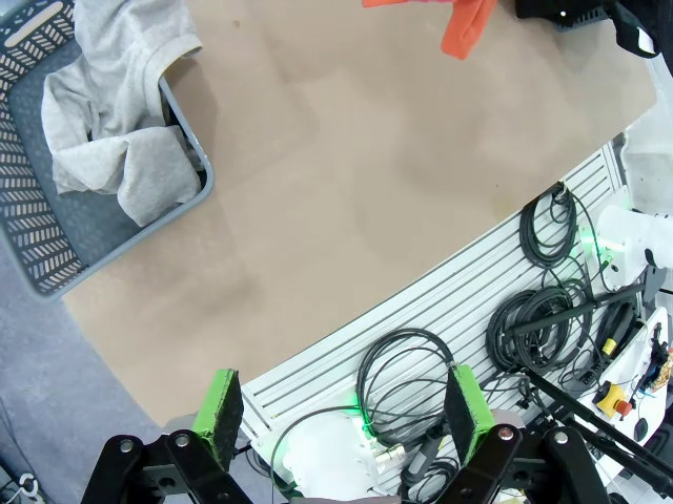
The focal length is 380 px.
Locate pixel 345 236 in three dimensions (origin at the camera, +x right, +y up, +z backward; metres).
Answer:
(0.013, 0.022, -0.477)

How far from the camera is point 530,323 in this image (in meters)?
0.69

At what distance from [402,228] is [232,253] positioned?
0.22m

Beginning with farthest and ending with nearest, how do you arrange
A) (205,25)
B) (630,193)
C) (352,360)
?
(630,193), (352,360), (205,25)

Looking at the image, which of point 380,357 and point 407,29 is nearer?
point 407,29

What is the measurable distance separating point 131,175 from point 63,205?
170 millimetres

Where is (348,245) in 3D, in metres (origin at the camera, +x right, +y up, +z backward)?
(0.017, 0.011, -0.480)

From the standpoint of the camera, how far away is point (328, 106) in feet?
1.46

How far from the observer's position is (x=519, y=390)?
0.76 m

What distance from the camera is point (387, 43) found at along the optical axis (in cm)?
44.8

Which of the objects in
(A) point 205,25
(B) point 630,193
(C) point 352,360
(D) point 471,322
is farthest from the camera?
(B) point 630,193

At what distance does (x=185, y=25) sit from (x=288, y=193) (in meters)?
0.23

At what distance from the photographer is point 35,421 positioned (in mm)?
1190

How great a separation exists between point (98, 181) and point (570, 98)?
699 mm

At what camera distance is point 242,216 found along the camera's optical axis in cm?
44.4

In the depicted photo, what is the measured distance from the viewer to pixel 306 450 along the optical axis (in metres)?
0.61

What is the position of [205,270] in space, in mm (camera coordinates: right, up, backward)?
(-157, -20, -443)

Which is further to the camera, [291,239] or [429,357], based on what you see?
[429,357]

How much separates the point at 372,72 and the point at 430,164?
0.14 metres

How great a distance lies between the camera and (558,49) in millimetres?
512

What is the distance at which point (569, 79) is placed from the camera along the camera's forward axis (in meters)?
0.52

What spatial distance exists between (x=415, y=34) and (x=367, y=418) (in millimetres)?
641

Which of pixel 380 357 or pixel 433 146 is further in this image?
pixel 380 357
